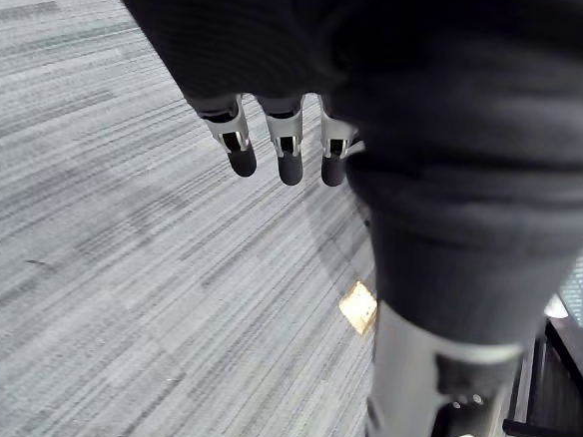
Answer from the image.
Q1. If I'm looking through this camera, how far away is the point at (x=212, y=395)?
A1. Looks like 477 millimeters.

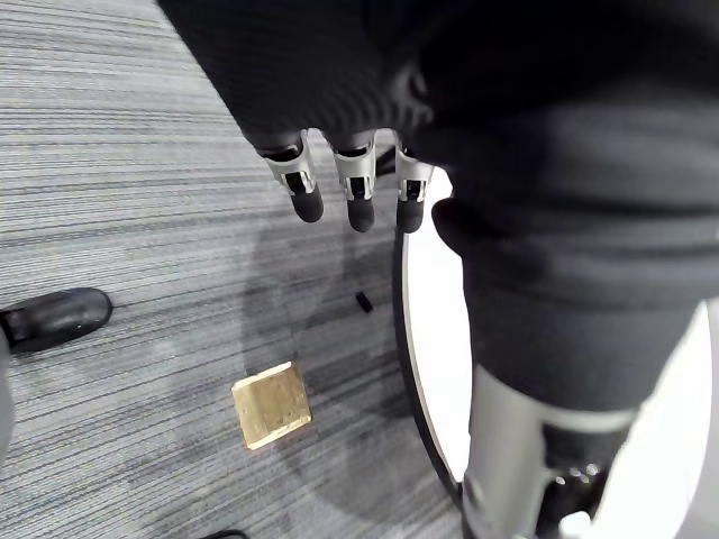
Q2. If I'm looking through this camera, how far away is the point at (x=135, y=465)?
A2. Looks like 462 millimeters.

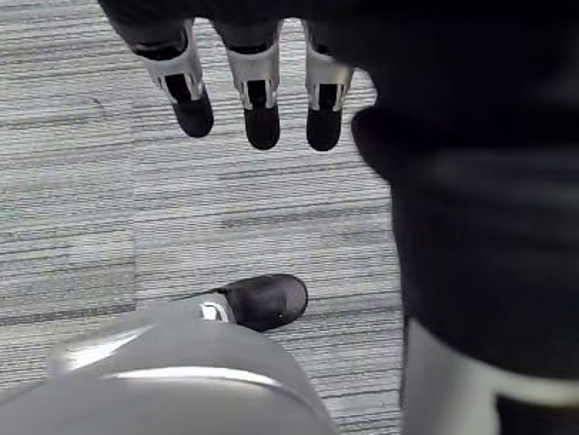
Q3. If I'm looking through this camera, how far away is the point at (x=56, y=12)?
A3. Looks like 630 millimeters.

